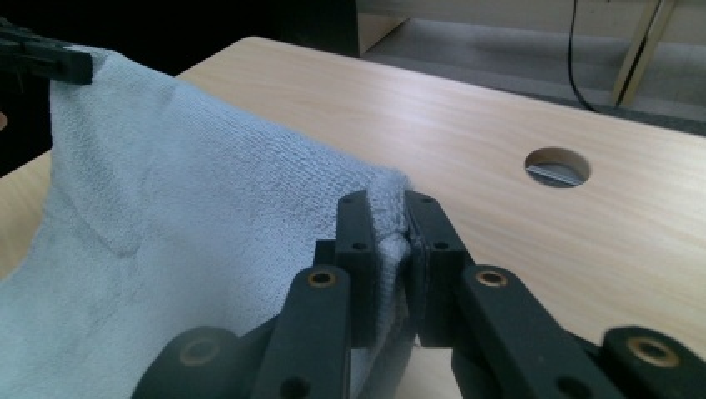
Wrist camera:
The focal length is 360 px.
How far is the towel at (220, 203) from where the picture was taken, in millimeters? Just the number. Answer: 196
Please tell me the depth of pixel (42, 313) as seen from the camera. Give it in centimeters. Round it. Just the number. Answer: 27
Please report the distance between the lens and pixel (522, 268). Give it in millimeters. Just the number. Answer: 243
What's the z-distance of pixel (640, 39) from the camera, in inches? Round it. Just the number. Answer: 43
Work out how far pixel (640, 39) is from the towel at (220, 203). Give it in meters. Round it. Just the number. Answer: 1.39
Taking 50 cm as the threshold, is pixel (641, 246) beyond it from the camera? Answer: no
